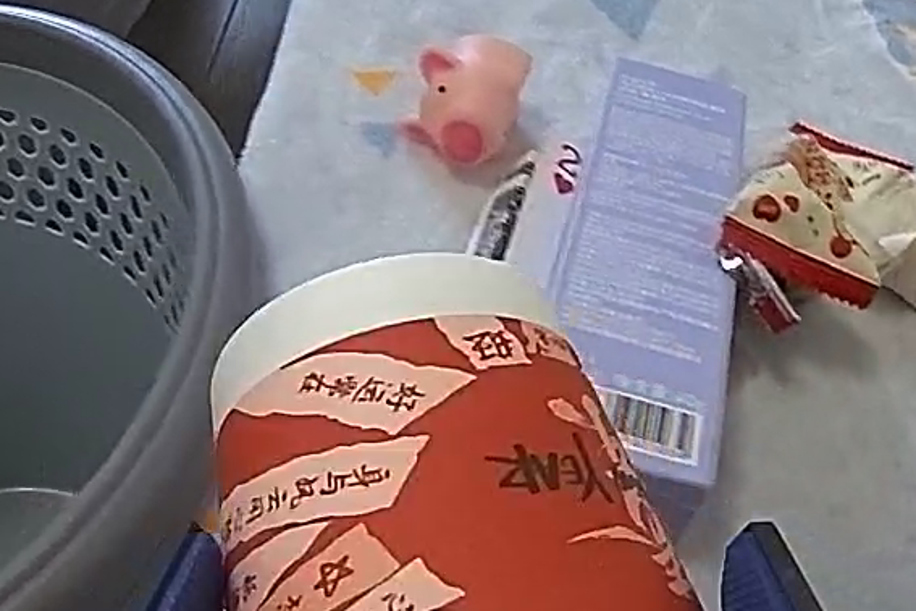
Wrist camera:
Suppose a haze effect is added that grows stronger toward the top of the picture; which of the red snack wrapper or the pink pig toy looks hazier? The pink pig toy
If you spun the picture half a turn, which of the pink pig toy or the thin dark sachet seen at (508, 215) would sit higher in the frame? The thin dark sachet
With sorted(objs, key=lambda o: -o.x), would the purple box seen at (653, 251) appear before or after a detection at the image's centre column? Before
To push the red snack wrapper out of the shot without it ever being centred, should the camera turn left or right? Left
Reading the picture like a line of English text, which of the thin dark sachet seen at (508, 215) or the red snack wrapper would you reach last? The red snack wrapper
